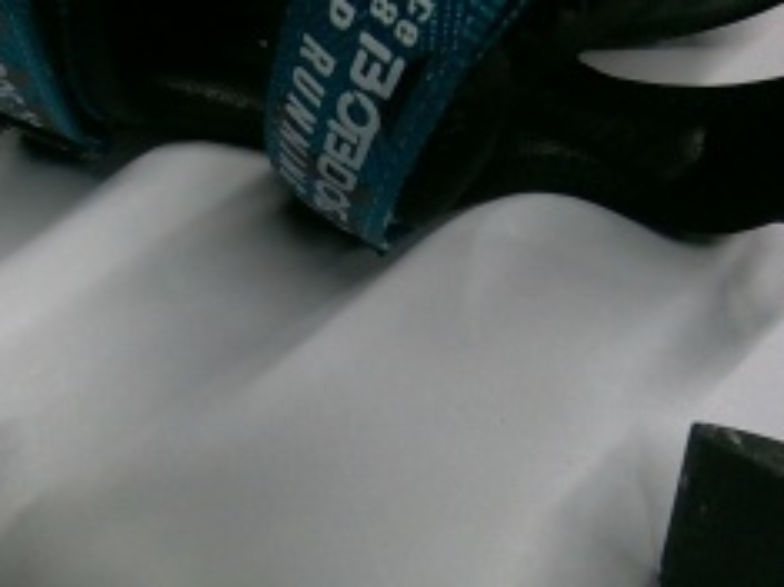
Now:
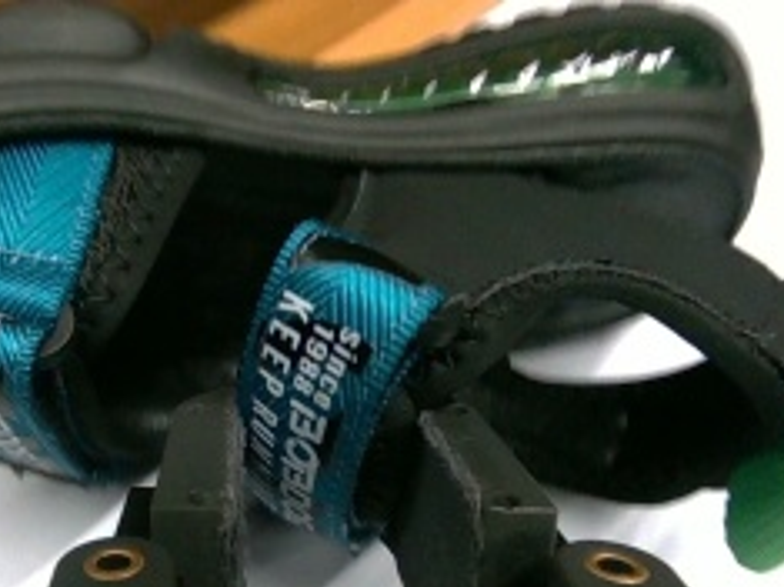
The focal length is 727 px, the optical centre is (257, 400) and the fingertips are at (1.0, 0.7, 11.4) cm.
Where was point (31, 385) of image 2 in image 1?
out of view
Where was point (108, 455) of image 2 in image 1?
[109, 116]
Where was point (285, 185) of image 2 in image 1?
out of view
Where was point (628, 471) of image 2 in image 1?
[698, 192]
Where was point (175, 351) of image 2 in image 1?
out of view
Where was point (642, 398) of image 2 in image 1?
[730, 109]
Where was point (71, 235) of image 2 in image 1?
out of view
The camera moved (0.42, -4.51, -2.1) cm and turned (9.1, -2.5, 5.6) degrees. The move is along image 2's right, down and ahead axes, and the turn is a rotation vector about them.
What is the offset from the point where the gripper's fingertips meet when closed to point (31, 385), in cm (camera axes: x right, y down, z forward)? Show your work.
Match in image 1: out of view, so can't triangulate
Depth by eye ≈ 12.1 cm
Right of the camera = (x − centre x) × depth ÷ focal length = (31 − 257) × 12.1 ÷ 727 = -3.8 cm
Down from the camera = (y − centre y) × depth ÷ focal length = (385 − 400) × 12.1 ÷ 727 = -0.2 cm
From the fingertips = (right, down, depth) − fingertips = (-3.8, -0.2, 12.1) − (1.0, 0.7, 11.4) = (-4.8, -0.9, 0.7) cm
Would closing now pinch that exact spot? maybe
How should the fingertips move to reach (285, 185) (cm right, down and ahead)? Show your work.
Match in image 1: out of view, so can't triangulate
Depth by eye ≈ 12.4 cm
Right of the camera = (x − centre x) × depth ÷ focal length = (285 − 257) × 12.4 ÷ 727 = 0.5 cm
Down from the camera = (y − centre y) × depth ÷ focal length = (185 − 400) × 12.4 ÷ 727 = -3.7 cm
From the fingertips = (right, down, depth) − fingertips = (0.5, -3.7, 12.4) − (1.0, 0.7, 11.4) = (-0.5, -4.4, 1.0) cm
Would closing now pinch that exact spot? no
